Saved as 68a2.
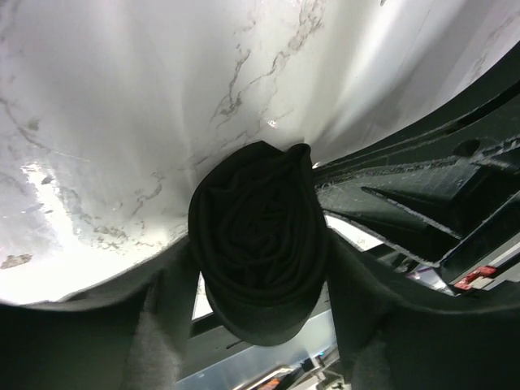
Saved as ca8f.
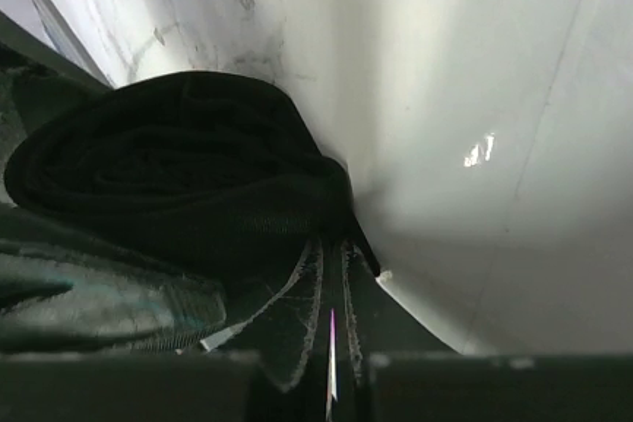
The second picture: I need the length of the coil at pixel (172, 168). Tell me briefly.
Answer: The estimated length of the coil at pixel (172, 168) is 7.4 cm.
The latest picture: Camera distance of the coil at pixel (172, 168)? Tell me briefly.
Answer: Relative to the camera, the coil at pixel (172, 168) sits at a depth of 14.0 cm.
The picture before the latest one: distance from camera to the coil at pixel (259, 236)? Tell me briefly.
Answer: The coil at pixel (259, 236) lies at roughly 12.8 cm from the camera.
